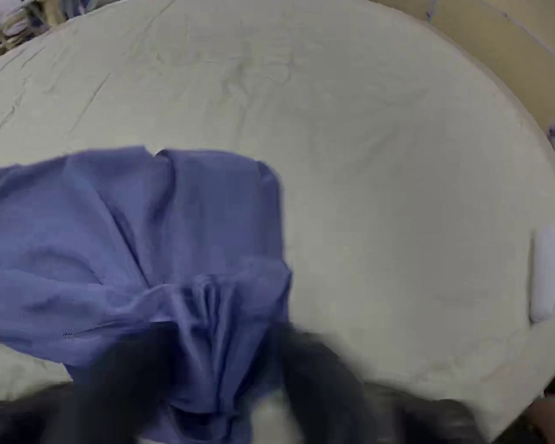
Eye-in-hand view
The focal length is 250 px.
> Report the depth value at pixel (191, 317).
About 15.0 cm.
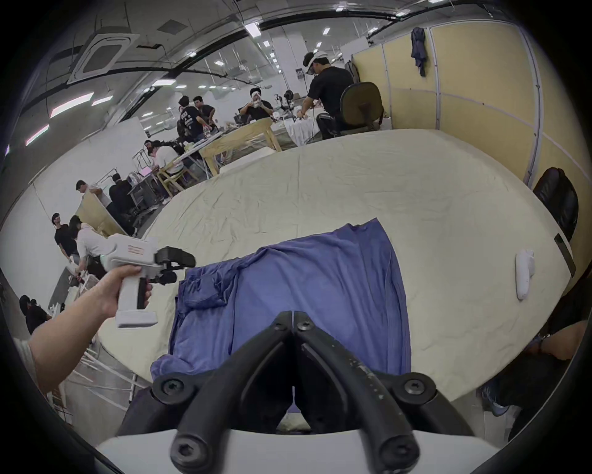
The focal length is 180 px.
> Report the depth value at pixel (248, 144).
About 176.2 cm.
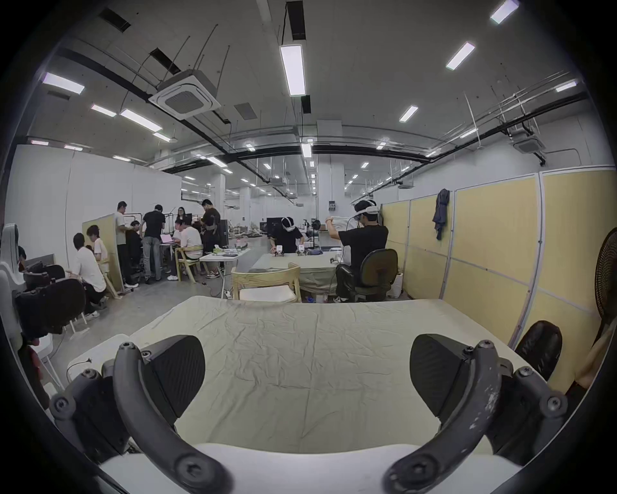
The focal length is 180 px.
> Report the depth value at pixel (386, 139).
About 627.1 cm.
